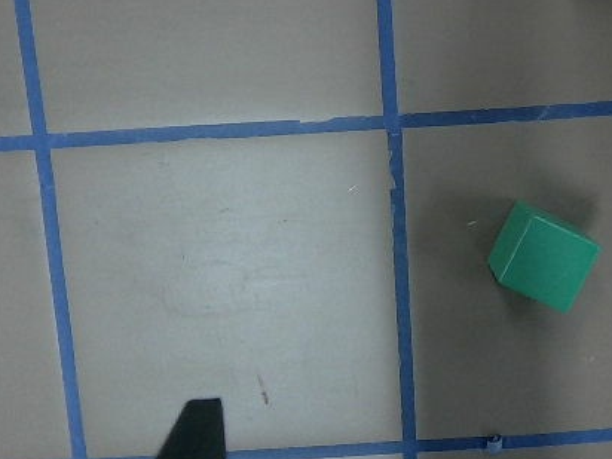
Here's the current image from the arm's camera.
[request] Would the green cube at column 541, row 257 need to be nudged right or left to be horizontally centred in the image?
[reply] left
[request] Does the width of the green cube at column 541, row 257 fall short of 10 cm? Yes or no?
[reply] yes
